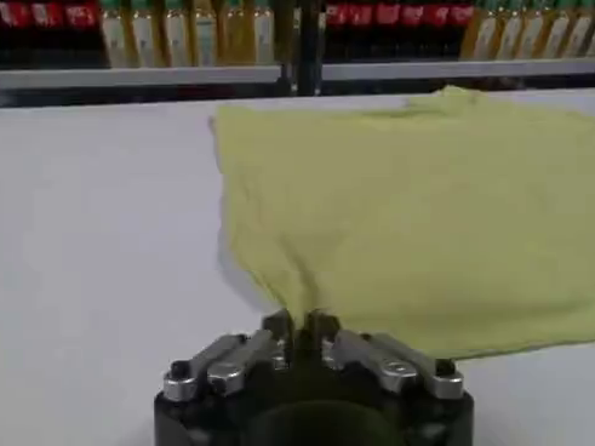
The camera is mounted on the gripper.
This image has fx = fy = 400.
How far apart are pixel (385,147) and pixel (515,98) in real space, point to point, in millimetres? Just about 342 millimetres.
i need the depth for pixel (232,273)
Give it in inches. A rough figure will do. The depth is 10 inches.
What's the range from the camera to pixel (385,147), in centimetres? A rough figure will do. Maybe 46 centimetres.
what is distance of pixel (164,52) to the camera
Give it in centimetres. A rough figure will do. 99 centimetres, roughly.
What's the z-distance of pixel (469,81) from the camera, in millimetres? The camera is 1367 millimetres from pixel (469,81).
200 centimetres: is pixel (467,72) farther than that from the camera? no
